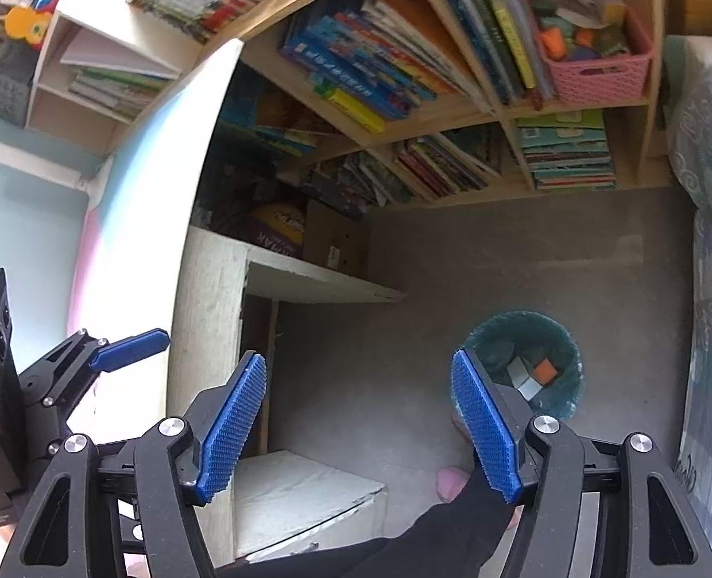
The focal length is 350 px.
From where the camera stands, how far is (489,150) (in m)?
0.86

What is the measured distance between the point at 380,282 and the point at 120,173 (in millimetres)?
754

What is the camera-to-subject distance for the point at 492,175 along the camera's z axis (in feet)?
2.83

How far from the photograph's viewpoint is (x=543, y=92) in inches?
18.09

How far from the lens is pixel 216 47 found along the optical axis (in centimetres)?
43.5

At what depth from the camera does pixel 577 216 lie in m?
0.76

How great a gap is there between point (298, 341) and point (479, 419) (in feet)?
3.67

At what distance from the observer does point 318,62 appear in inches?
19.92

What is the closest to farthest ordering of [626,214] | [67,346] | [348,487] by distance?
[67,346] < [626,214] < [348,487]

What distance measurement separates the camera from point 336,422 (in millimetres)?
1025

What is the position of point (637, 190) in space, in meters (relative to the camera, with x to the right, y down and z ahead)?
(0.720, -0.239, 0.661)

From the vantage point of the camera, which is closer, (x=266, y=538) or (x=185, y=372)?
(x=185, y=372)

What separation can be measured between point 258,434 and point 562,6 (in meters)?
1.40

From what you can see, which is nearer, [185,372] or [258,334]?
[185,372]

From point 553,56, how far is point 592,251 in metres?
0.51

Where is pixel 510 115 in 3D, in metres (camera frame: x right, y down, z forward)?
(0.276, -0.306, 0.529)

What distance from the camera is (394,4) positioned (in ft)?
1.17

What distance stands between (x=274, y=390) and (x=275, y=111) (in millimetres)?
917

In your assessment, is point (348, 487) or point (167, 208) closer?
point (167, 208)

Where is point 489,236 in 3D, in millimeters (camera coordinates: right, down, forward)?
(356, -136, 887)

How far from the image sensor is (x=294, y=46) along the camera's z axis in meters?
0.47

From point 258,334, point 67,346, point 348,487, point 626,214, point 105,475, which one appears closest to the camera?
point 105,475

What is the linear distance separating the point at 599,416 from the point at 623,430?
0.241 feet
